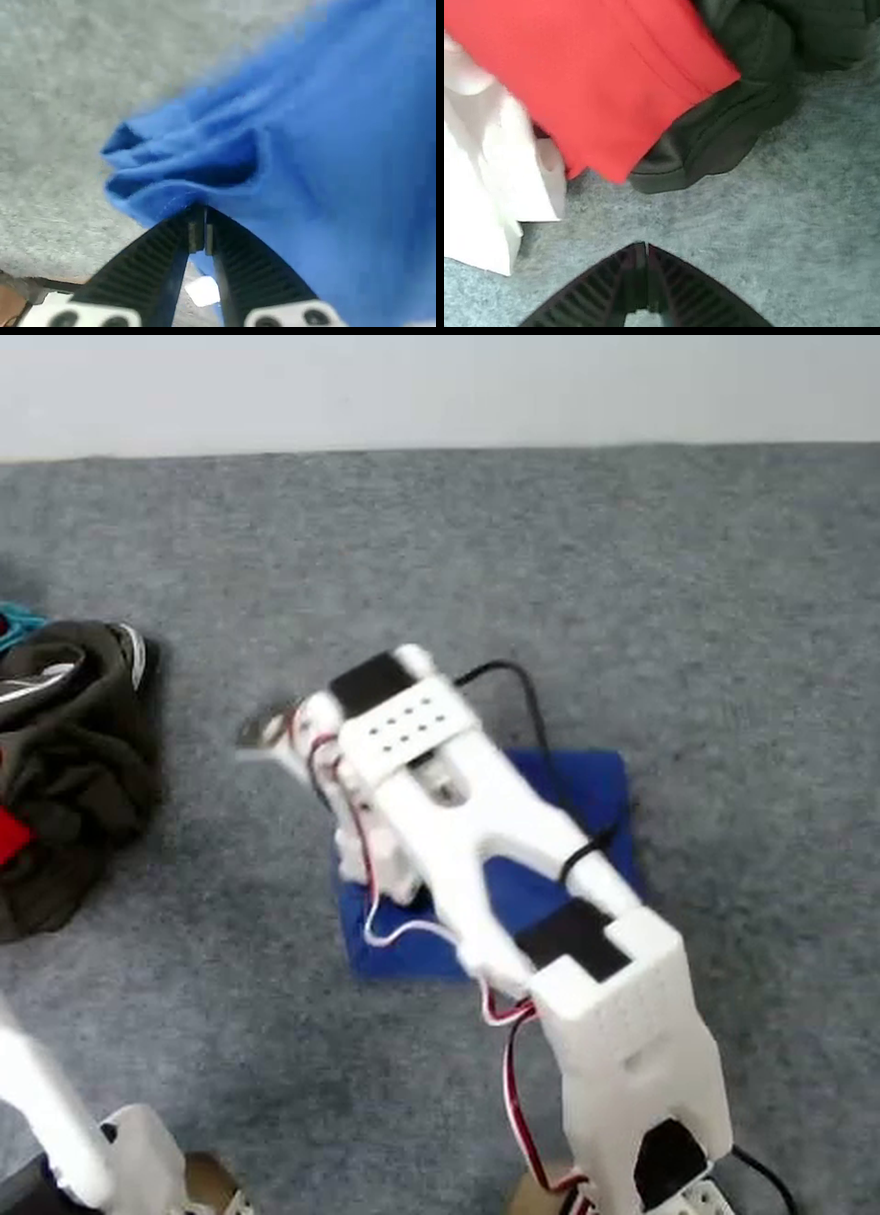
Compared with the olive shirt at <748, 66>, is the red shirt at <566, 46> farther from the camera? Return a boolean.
False
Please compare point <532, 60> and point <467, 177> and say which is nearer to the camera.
Point <532, 60>.
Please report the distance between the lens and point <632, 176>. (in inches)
Approximately 6.6 inches.
